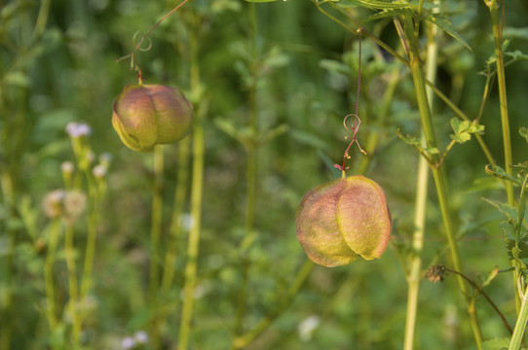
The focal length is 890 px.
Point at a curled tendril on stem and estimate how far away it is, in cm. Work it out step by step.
Position in the image: (355, 115)
Endpoints: (346, 169), (362, 29)
Size in the image = sqrt((362 - 346)^2 + (169 - 29)^2) = 141 px
Actual size ≈ 4.4 cm
Depth = focal length * actual size / size in the image = 890 * 4.4 / 141 = 27.8 cm
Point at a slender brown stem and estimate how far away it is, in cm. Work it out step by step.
Position in the image: (483, 295)
Endpoints: (444, 266), (512, 332)
Size in the image = sqrt((512 - 444)^2 + (332 - 266)^2) = 95 px
Actual size ≈ 3.1 cm
Depth = focal length * actual size / size in the image = 890 * 3.1 / 95 = 29.0 cm
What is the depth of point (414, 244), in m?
0.362
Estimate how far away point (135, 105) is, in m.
0.289
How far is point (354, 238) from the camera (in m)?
0.259
